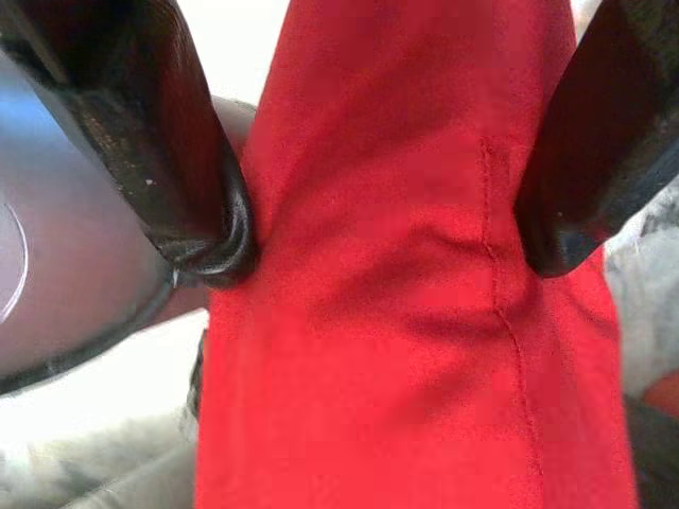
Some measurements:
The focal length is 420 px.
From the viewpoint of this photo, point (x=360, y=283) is 7.6 centimeters away.
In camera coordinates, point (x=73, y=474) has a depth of 79.9 centimeters.
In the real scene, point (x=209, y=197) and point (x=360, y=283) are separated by 3.0 centimeters, point to point.
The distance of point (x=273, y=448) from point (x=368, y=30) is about 8.9 centimeters.
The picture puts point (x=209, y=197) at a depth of 6.9 centimeters.
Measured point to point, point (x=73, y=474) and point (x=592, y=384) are 99.0 centimeters apart.
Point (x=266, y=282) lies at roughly 8.3 centimeters from the camera.
